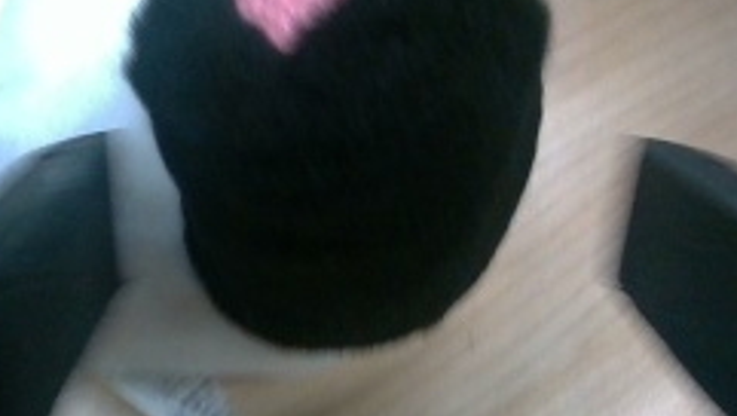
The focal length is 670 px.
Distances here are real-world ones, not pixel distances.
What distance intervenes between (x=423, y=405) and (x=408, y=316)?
0.074m

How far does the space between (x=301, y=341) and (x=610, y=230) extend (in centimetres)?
11.7

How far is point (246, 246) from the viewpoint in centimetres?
8.4

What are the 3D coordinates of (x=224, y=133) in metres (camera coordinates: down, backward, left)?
(-0.009, -0.074, 0.016)

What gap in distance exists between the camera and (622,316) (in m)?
0.178

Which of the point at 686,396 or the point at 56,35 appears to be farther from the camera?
the point at 686,396

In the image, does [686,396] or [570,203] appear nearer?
[686,396]

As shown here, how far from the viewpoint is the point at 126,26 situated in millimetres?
96

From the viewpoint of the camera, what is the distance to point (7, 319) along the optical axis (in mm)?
61

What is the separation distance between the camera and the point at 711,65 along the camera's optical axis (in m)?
0.216

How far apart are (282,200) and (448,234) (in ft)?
0.073

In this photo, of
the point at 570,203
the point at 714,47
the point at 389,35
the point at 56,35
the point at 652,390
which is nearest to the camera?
the point at 389,35

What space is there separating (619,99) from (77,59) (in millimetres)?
165

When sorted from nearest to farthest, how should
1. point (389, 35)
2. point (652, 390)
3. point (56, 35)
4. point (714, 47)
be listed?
point (389, 35)
point (56, 35)
point (652, 390)
point (714, 47)

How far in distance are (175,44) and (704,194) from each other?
0.063m

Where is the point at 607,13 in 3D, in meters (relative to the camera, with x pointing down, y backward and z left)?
(-0.065, -0.224, -0.079)

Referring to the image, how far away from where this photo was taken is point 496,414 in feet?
0.544

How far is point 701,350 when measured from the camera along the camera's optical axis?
3.17 inches

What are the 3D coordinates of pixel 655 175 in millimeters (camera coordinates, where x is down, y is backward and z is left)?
(-4, -85, -35)

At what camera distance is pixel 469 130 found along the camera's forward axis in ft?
0.253

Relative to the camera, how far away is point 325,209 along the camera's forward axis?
78 millimetres

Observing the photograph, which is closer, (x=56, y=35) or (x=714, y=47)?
(x=56, y=35)

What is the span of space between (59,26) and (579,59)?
0.166 m
